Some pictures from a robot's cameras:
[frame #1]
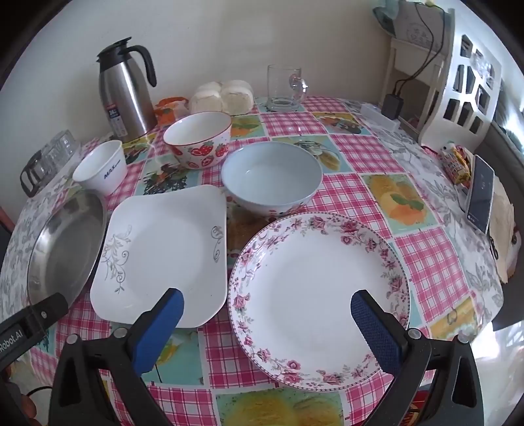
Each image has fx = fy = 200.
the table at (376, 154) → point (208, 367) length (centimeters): 43.0
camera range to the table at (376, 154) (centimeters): 33.3
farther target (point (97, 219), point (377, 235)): point (97, 219)
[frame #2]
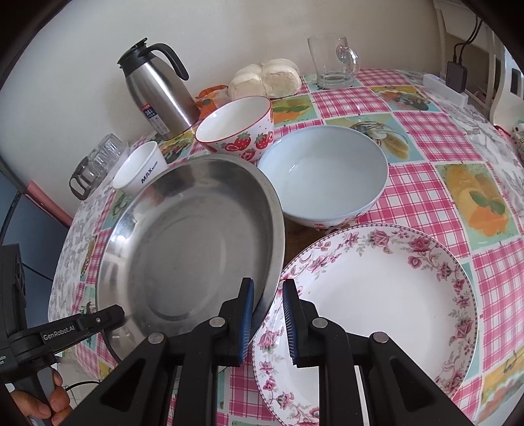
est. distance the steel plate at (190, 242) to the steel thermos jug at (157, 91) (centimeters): 38.5
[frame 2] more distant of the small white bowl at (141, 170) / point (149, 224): small white bowl at (141, 170)
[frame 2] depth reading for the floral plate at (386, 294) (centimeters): 13.6
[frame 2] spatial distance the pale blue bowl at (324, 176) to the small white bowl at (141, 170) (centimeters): 27.2
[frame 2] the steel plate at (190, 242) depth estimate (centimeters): 19.6
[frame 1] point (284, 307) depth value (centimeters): 18.4
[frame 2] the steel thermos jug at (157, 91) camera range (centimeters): 32.1
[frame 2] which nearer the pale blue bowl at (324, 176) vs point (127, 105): pale blue bowl at (324, 176)
